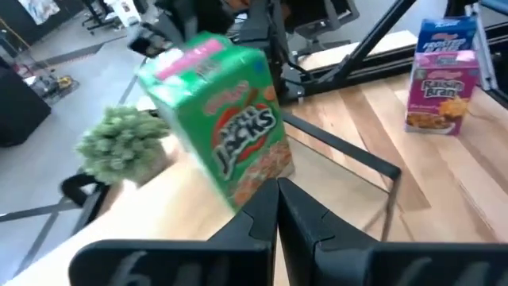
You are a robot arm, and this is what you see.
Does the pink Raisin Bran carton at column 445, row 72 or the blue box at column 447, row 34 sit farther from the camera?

blue box

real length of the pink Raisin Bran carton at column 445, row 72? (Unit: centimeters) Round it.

12

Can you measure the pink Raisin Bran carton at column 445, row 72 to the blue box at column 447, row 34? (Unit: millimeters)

112

